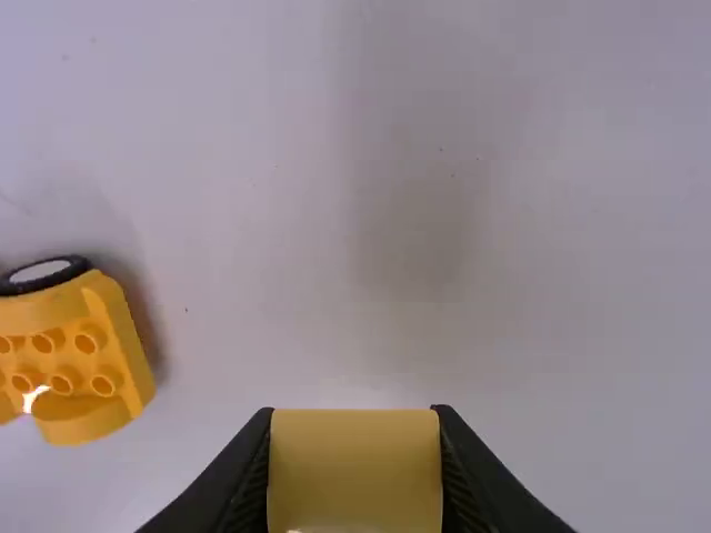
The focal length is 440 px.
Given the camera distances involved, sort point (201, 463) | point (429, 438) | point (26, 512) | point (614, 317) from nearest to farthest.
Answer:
point (429, 438), point (614, 317), point (201, 463), point (26, 512)

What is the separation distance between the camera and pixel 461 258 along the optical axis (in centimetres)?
12.9

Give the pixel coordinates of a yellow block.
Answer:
(356, 472)

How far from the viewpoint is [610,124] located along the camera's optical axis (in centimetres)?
10.9

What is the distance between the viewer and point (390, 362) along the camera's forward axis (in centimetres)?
14.9

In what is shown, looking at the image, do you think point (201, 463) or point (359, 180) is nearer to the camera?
point (359, 180)

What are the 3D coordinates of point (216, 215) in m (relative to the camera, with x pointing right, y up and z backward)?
(-0.044, 0.017, -0.136)

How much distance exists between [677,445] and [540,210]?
0.321ft

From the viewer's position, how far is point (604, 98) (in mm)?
106

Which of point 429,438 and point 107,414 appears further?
point 107,414

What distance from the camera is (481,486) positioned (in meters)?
0.062

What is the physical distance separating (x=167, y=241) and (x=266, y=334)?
0.148ft

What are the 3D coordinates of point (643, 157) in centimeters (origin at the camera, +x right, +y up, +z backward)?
(7.3, 2.9, -11.0)

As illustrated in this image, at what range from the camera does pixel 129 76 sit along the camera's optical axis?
12.2 cm

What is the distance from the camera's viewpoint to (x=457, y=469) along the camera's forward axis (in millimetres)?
74

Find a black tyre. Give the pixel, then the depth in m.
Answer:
(46,274), 0.132 m

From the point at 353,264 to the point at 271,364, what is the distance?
51mm

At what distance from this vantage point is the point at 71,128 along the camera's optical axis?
0.430ft
